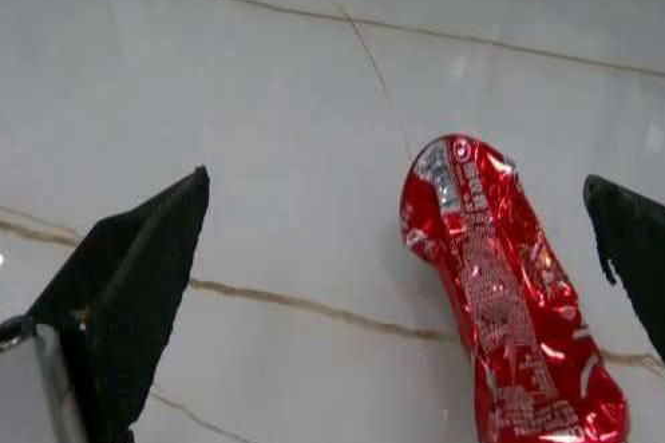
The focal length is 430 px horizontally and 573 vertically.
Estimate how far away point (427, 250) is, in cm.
19.8
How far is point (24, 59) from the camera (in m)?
0.362
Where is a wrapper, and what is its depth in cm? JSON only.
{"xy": [550, 408], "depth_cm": 14.2}
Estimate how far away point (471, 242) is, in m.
0.183
